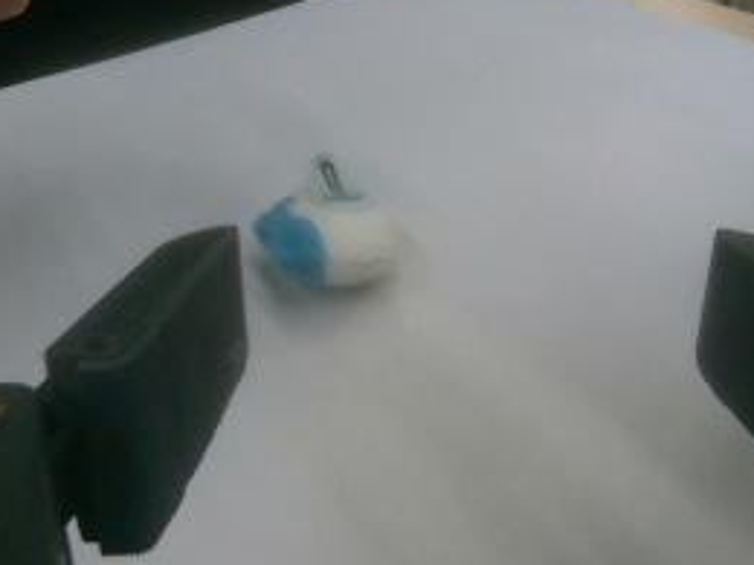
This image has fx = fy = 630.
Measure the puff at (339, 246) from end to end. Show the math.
Real span ≈ 5.2 cm
Edge pixels: (288, 197), (374, 279)
Apparent span = sqrt((374 - 288)^2 + (279 - 197)^2) = 119 px
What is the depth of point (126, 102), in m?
0.41
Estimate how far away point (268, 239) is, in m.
0.26
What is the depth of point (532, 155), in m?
0.35
